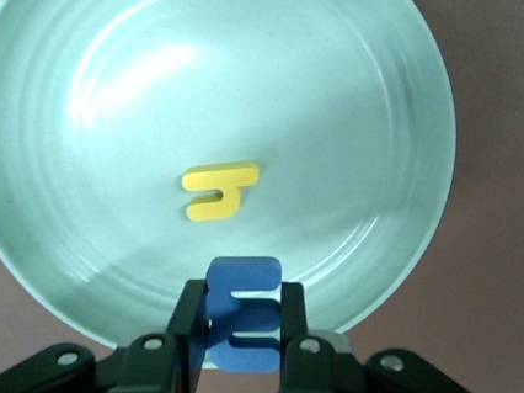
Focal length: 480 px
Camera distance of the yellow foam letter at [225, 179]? About 21.1 cm
